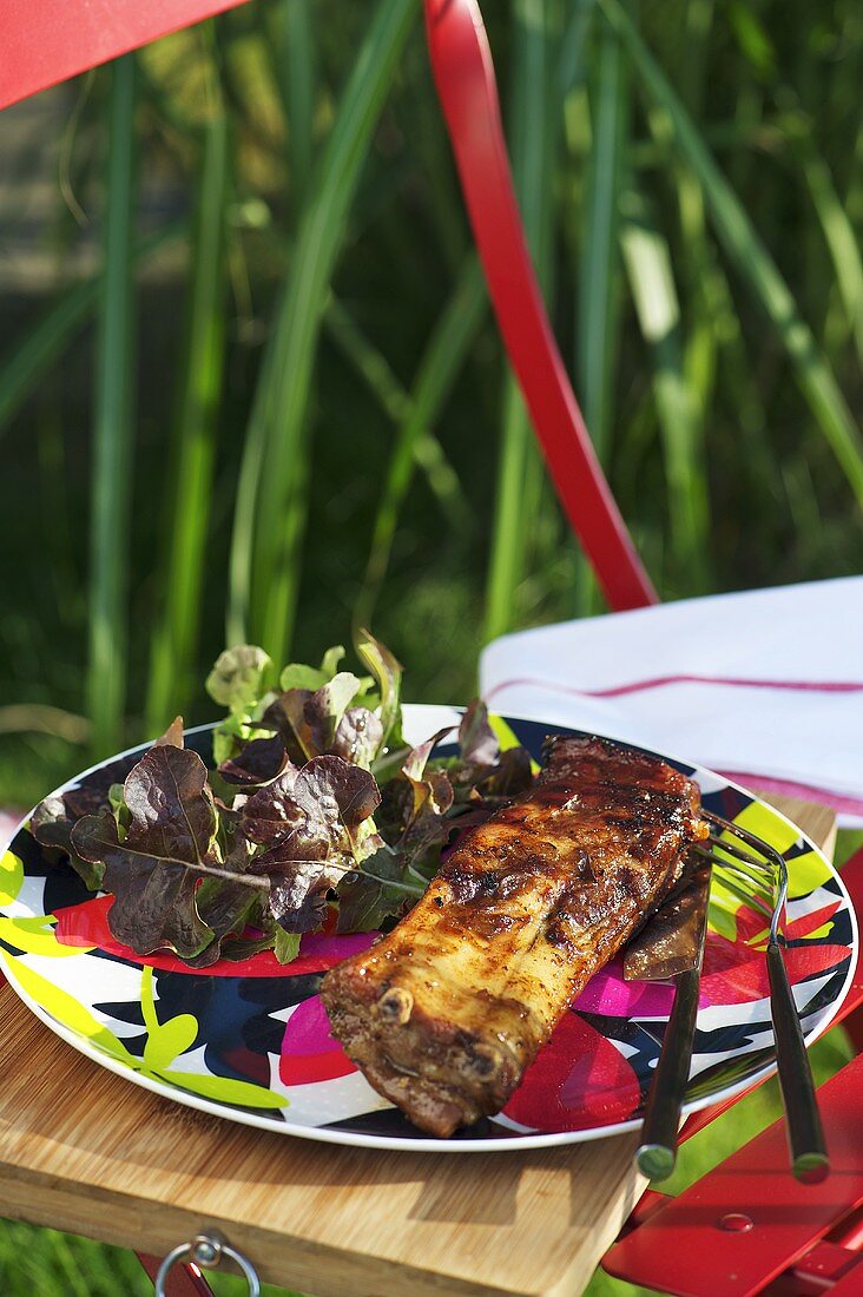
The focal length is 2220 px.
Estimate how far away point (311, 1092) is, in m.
0.65
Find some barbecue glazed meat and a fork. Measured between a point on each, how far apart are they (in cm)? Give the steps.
Barbecue glazed meat: at (513, 932), depth ≈ 66.3 cm
Fork: at (783, 1008), depth ≈ 66.3 cm
Offset in the image plane ≈ 8.4 cm
Depth offset = 66.3 - 66.3 = 0.0 cm
Distance = √(offset in the image plane² + depth offset²) = √(8.4² + 0.0²) = 8.4 cm
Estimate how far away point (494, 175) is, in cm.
105.7
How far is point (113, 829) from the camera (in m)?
0.72
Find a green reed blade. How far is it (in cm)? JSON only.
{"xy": [112, 423], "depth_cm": 122.4}
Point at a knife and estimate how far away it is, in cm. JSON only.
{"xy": [674, 1054], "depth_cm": 64.4}
